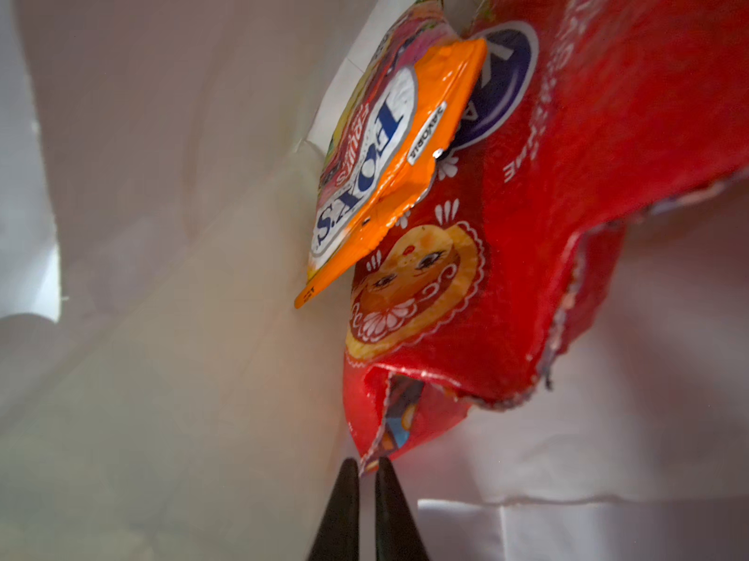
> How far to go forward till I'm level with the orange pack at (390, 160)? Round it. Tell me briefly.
Around 3 in to go.
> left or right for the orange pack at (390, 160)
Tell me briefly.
right
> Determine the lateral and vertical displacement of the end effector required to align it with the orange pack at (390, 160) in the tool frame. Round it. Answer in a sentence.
Move 1 in right and 3 in up.
